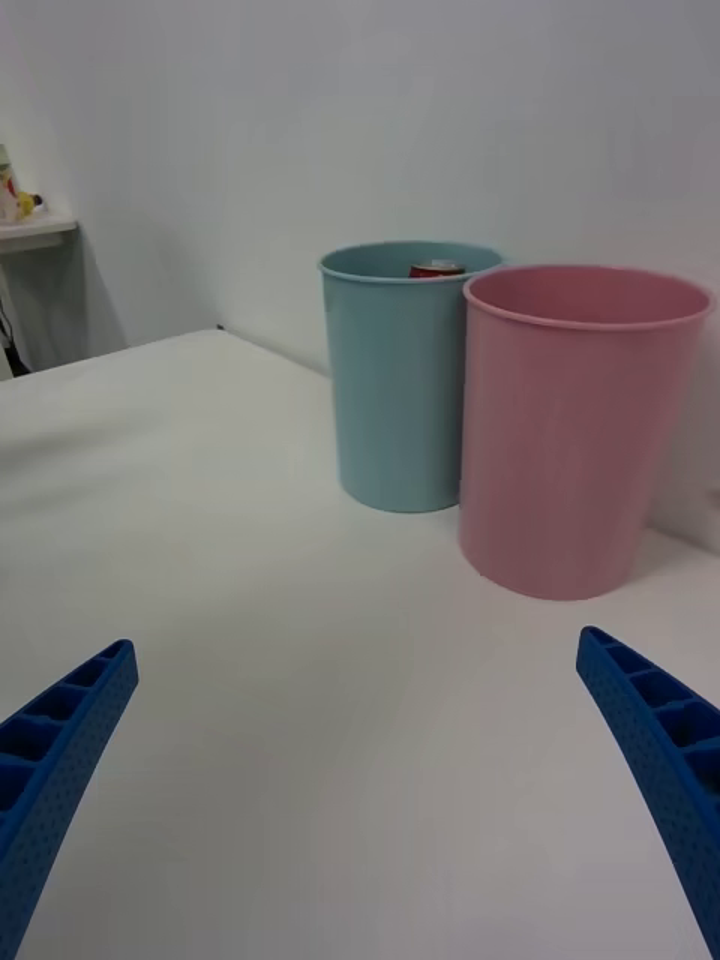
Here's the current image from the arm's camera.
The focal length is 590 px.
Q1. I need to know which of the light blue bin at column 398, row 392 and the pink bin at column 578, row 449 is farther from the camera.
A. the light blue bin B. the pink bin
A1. A.

